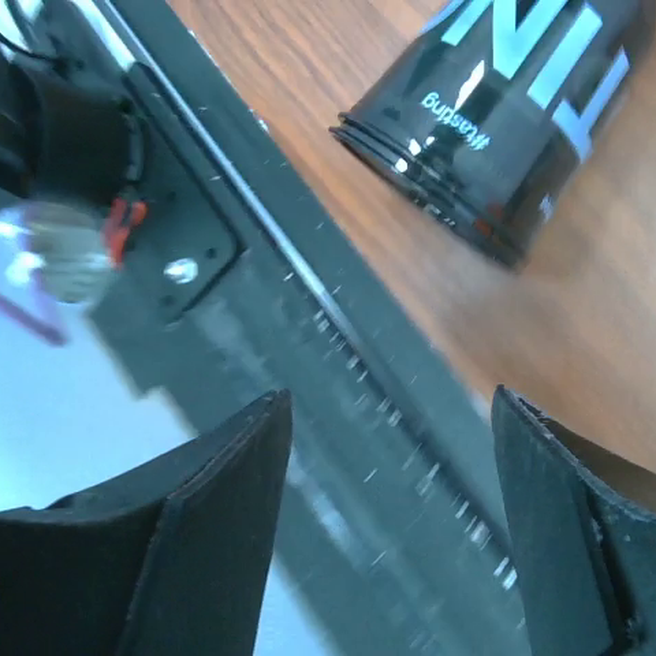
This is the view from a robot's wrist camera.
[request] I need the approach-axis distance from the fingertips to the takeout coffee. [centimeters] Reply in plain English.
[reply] In the pointing direction, the distance still to close between the jaws and the takeout coffee is 7.5 cm.
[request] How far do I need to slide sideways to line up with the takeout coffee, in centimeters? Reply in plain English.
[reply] Compared with the fingertips, the takeout coffee sits off to the side by 4.1 cm to the right.
